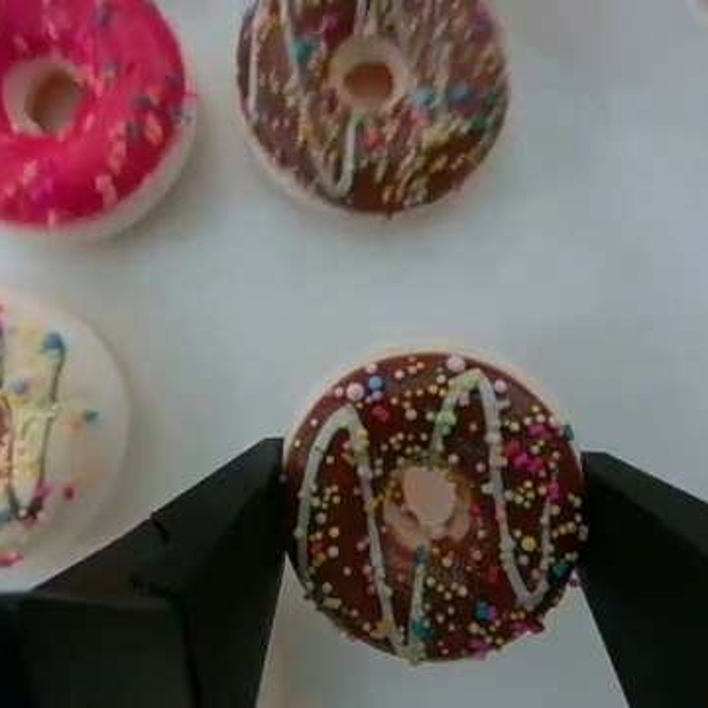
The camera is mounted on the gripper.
Is the gripper horizontally offset to the right of the white plate near (685,256)?
=> no
Would the gripper's fingertips need to travel 40mm or less in a straight line to reach the red mini donut near (46,109)?
=> no
Vertically in the frame, which direction is the white plate near (685,256) from the red mini donut near (46,109): down or up?
=> down
do the fingertips overshoot the white plate near (685,256) when the gripper goes 29mm forward?
=> yes
